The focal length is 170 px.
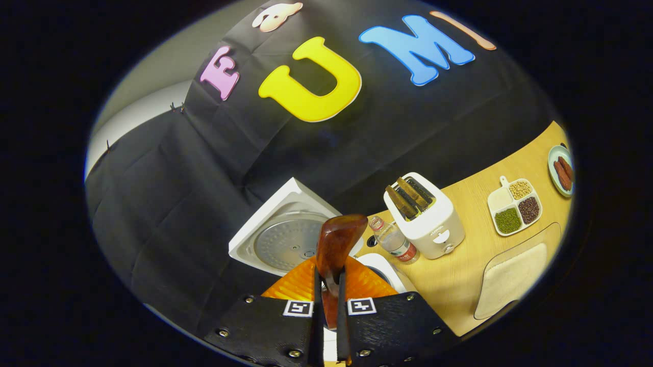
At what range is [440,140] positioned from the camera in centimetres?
43.7

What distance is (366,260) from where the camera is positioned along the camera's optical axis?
305 mm

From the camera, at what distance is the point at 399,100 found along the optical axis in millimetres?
412

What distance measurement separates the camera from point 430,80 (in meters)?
0.327

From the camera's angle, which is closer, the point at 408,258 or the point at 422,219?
the point at 422,219

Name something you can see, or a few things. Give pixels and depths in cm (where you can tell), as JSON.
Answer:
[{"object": "raised lid", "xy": [285, 240]}, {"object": "wooden spoon", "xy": [337, 245], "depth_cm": 9.4}]

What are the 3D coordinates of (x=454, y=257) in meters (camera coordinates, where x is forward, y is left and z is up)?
(0.276, -0.317, -0.199)

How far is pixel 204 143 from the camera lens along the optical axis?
71.0 cm

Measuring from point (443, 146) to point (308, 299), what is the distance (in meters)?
0.598

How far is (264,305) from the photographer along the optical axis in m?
0.057

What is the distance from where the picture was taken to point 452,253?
289 millimetres

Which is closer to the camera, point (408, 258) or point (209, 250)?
point (408, 258)

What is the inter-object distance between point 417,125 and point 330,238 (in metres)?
0.523

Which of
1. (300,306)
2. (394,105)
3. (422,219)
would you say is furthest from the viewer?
(394,105)

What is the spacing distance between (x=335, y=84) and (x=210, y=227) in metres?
1.027

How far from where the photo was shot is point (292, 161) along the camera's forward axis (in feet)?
2.101

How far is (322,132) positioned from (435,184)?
0.483 meters

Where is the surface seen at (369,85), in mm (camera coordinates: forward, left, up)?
(406, -131, 355)
